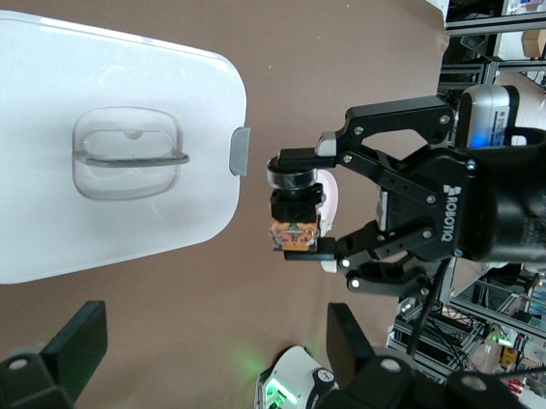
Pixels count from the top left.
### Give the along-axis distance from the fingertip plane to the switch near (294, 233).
11.9cm from the fingertips.

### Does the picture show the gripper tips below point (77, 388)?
No.

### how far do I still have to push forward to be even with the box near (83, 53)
Around 18.8cm forward.

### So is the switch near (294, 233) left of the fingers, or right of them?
Looks like right.

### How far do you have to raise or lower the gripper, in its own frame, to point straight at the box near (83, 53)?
Move 16.3cm up.

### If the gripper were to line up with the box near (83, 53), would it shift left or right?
The box near (83, 53)? left.

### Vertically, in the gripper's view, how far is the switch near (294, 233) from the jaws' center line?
Target offset 1.3cm up.

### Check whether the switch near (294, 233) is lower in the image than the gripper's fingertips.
No.

